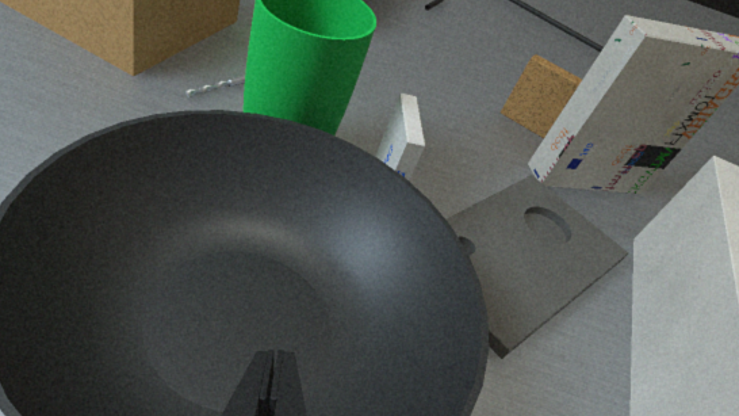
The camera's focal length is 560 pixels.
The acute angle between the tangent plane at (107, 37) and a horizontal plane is 90 degrees.
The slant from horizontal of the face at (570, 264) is 0 degrees.
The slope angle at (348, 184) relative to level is 54 degrees.
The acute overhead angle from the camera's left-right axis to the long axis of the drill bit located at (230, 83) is 46 degrees.
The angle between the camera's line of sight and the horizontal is 41 degrees.
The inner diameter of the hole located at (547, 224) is 3.0 centimeters.
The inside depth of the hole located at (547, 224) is 0.6 centimeters.
